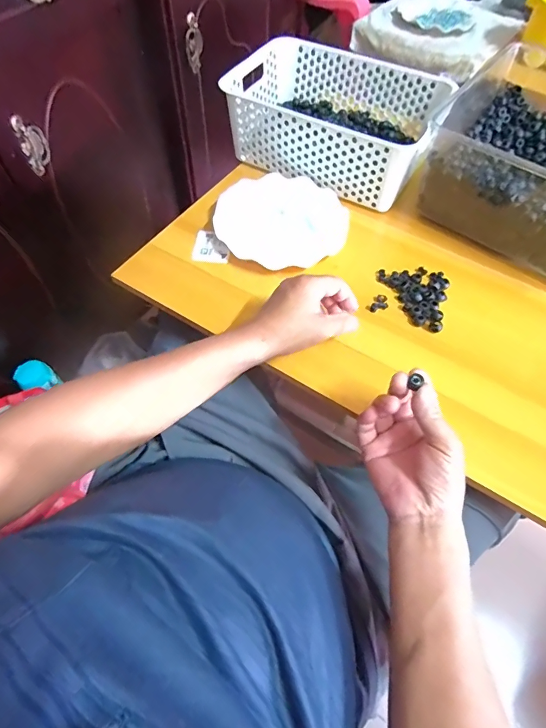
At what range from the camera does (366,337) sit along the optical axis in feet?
1.72

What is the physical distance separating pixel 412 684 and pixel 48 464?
32.1 centimetres

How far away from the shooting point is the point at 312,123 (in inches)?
22.19

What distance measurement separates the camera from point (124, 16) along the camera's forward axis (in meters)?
0.70

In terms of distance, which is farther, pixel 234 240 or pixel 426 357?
pixel 234 240

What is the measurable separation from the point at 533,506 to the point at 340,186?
47.9 cm

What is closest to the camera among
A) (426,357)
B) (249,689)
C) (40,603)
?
(40,603)

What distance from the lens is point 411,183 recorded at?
642 mm

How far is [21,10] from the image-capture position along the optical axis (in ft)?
1.76

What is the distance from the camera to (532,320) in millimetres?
522

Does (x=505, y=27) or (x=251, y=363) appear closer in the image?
(x=251, y=363)

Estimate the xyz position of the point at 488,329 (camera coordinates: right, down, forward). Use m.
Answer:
(0.264, -0.042, 0.514)

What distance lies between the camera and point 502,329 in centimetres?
51.5

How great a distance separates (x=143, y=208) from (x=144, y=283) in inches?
18.41

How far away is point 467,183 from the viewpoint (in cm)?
53.9

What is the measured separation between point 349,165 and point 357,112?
189mm

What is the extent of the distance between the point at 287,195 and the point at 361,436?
0.40 meters

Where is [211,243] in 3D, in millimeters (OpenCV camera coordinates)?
(-87, -171, 593)

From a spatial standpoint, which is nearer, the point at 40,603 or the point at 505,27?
the point at 40,603

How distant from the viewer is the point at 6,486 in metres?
0.30

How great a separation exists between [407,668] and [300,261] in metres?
0.45

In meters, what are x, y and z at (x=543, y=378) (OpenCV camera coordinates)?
(0.306, 0.017, 0.474)

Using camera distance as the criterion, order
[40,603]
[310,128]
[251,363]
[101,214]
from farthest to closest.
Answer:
[101,214]
[310,128]
[251,363]
[40,603]
